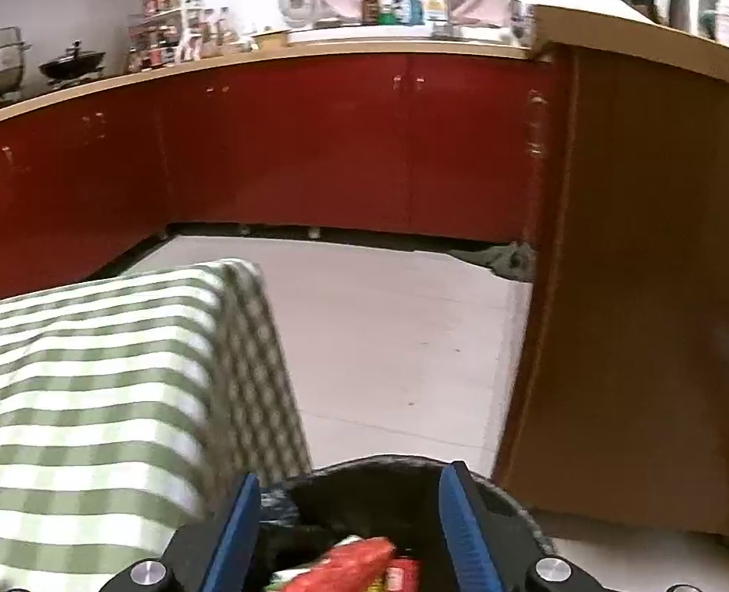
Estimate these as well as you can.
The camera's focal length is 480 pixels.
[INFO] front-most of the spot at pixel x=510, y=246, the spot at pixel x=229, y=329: spot at pixel x=229, y=329
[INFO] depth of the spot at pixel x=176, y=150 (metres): 1.804
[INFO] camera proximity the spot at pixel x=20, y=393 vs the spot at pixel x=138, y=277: spot at pixel x=20, y=393
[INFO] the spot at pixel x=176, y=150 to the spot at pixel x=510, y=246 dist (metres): 1.364
